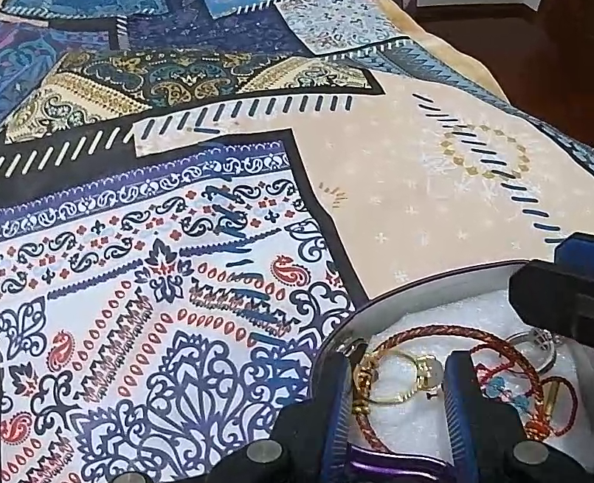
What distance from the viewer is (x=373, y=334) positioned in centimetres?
15.2

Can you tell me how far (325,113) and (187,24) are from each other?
1.263 ft

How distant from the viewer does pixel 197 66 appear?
0.273 m

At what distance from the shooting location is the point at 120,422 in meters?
0.153

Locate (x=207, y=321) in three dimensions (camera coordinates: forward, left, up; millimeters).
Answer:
(181, 37, -32)

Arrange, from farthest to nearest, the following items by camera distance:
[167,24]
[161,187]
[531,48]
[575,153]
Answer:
[531,48] > [167,24] > [575,153] > [161,187]

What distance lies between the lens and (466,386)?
0.095 metres

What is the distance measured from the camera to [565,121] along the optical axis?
1.338m

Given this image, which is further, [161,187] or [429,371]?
[161,187]

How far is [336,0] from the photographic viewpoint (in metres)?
0.545

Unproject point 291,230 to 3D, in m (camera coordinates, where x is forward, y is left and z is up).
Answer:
(0.212, 0.003, 0.005)

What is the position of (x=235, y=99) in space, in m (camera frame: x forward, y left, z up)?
(0.253, 0.038, 0.081)

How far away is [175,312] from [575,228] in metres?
0.198

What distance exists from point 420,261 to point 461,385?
0.107 meters

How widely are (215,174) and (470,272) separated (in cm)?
13.1

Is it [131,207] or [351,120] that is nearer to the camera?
[131,207]

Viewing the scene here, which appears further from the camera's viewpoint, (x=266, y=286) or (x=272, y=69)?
(x=272, y=69)

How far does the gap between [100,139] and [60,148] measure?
0.079 feet

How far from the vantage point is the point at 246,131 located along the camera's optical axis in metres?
0.241

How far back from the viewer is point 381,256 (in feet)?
0.664

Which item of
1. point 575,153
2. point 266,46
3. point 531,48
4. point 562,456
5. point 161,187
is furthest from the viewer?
point 531,48

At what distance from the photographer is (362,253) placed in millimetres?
204

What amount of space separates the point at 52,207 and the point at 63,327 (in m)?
0.064
